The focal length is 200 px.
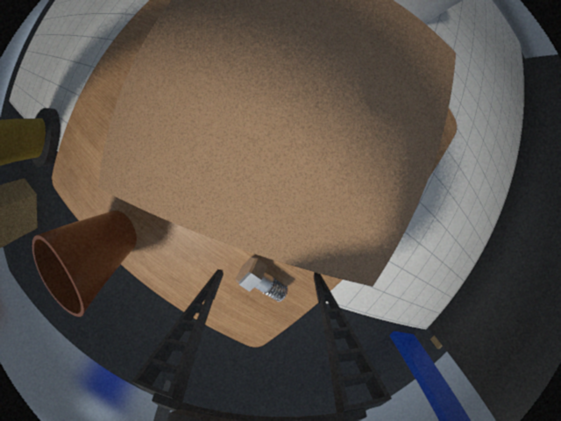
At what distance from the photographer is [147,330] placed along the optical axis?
1379mm

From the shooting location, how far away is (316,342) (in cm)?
150.2

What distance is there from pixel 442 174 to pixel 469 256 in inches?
7.79

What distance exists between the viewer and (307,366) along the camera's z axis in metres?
1.627

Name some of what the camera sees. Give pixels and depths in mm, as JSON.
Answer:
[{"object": "bolt", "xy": [254, 277], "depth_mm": 173}, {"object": "cup", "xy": [82, 257], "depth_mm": 96}, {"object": "box", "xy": [284, 127], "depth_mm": 100}]

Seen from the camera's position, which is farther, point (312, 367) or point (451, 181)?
point (312, 367)

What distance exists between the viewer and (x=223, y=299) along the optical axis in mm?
215

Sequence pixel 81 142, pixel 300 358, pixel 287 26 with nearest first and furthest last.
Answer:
pixel 287 26 < pixel 81 142 < pixel 300 358

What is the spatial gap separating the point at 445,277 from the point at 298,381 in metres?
2.416

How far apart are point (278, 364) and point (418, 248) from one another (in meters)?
2.035

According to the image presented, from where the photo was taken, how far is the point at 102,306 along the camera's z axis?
1290 millimetres

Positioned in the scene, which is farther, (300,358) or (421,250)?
(300,358)

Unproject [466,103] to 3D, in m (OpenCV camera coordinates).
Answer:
(0.271, -0.155, 0.166)

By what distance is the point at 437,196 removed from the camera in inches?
7.89

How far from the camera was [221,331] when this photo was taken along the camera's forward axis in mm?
232

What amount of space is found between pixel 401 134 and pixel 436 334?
18.82 inches

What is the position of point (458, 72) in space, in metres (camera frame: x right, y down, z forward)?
(0.257, -0.200, 0.152)

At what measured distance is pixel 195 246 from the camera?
0.636 ft
